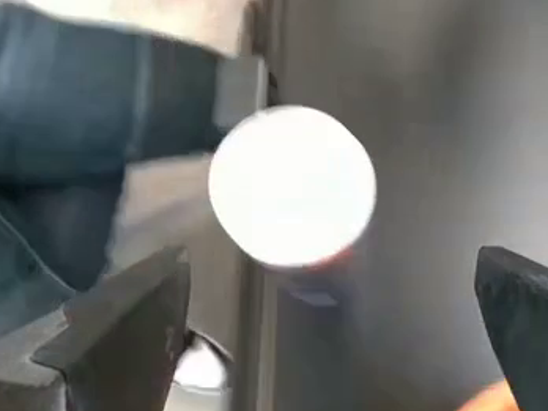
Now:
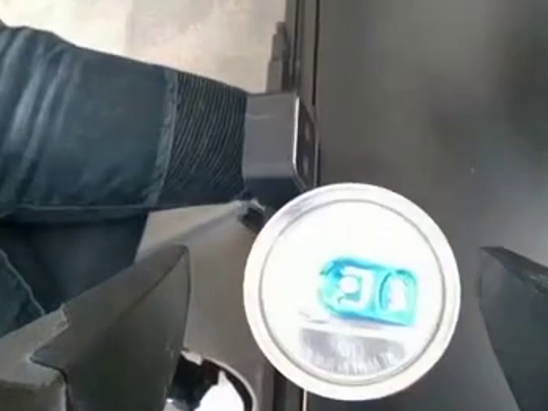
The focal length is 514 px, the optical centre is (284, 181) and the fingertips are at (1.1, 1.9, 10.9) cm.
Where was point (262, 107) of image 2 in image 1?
[231, 71]
